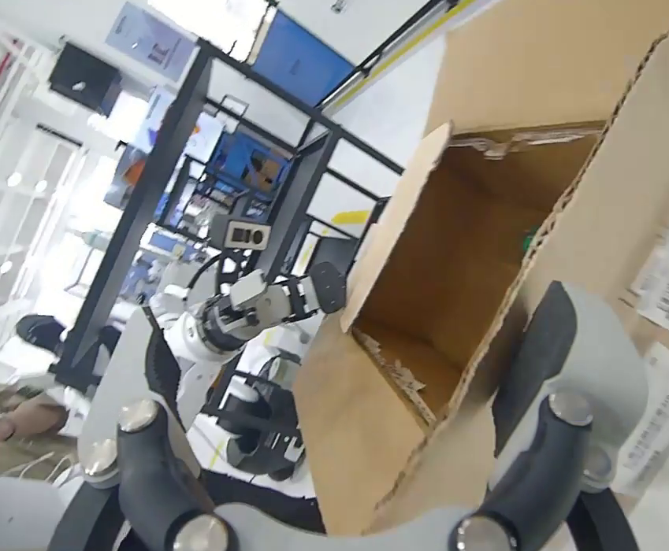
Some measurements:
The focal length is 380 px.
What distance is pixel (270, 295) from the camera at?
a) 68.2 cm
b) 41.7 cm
b
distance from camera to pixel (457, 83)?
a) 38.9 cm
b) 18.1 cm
a
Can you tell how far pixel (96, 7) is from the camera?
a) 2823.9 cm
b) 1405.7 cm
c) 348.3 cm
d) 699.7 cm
c
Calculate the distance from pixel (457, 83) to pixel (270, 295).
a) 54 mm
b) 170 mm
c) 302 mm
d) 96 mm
c
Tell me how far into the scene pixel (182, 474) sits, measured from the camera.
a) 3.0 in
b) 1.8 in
a
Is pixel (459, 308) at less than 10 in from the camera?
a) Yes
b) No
b
